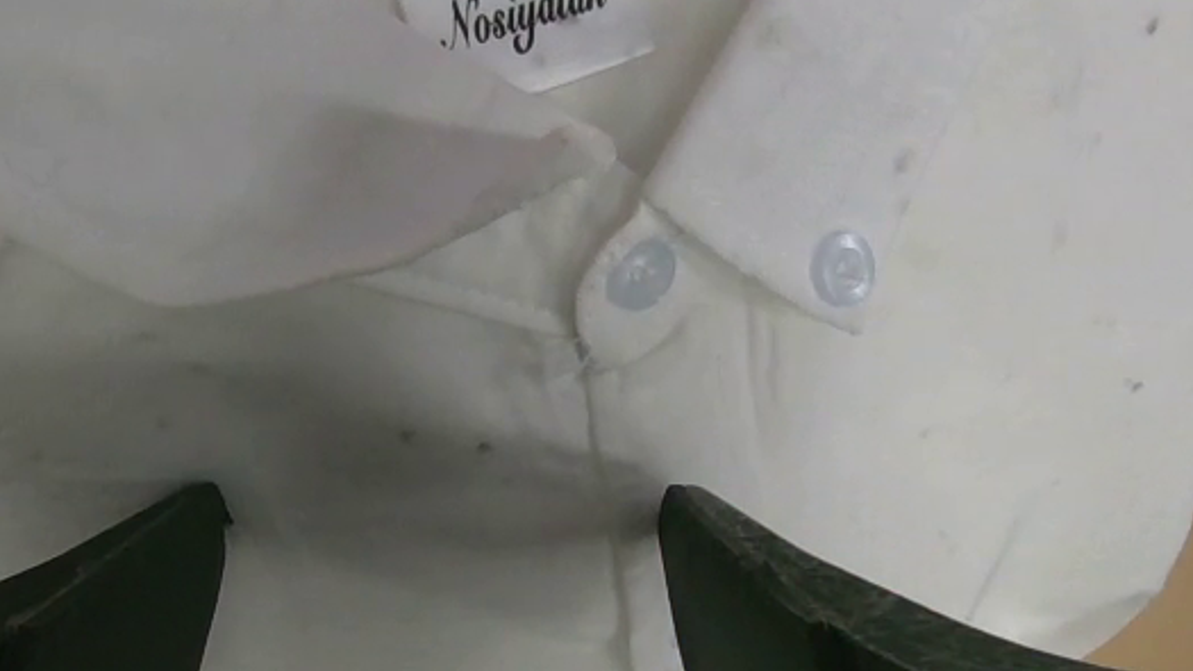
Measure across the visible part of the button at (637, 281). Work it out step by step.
Physical size ≈ 1.3 cm
Edge pixels: (614, 305), (672, 248)
Size in pixels = √((672 - 614)² + (305 - 248)²) = 81 px
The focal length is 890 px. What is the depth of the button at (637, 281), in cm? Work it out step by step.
Depth = focal length × physical size / size in pixels = 890 × 1.3 / 81 = 14.3 cm
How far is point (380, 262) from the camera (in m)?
0.13
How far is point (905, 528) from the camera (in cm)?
18.6
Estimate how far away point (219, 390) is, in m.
0.13
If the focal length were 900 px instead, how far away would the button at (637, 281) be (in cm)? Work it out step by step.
Depth = focal length × physical size / size in pixels = 900 × 1.3 / 81 = 14.4 cm
